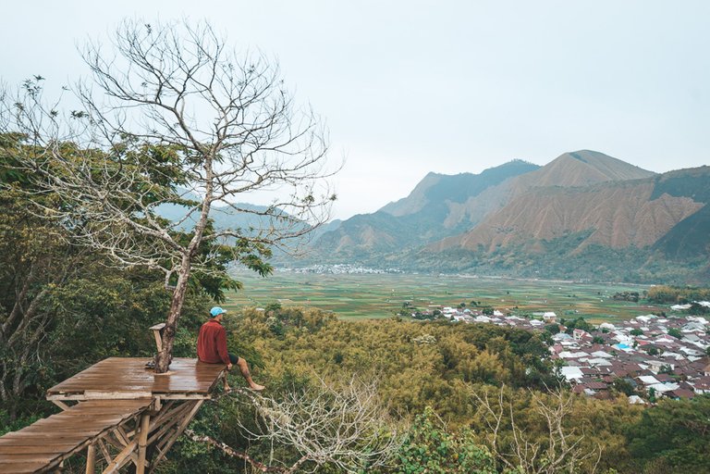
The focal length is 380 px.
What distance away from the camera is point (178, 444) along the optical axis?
769cm

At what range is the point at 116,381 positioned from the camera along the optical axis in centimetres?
397

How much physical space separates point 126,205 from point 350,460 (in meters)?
7.21

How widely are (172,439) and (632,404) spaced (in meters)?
20.3

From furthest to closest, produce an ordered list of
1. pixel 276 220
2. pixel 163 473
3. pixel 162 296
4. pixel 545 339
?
pixel 545 339 → pixel 162 296 → pixel 163 473 → pixel 276 220

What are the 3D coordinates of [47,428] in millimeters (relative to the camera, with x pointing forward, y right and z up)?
(2881, -2334, -1449)

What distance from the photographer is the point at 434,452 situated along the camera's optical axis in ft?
22.7

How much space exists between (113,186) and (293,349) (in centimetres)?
1754

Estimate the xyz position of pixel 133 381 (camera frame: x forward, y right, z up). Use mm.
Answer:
(4035, -2355, -1539)

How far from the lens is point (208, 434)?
7.98 m

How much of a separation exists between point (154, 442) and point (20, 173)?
659 cm

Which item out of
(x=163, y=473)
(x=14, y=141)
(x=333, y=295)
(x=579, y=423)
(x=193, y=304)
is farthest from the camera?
(x=333, y=295)

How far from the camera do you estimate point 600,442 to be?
12.9 metres

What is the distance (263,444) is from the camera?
903 centimetres

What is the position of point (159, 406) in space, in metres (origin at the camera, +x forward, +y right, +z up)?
(3.84, -1.98, -1.72)

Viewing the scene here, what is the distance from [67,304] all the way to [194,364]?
4221mm

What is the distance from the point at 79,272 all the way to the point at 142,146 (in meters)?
3.36

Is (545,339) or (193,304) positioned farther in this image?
(545,339)

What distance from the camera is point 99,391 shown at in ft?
12.0

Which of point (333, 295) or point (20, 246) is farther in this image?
point (333, 295)

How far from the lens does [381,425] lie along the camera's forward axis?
309 inches

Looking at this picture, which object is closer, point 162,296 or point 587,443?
point 162,296

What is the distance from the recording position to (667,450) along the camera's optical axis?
12.3 metres
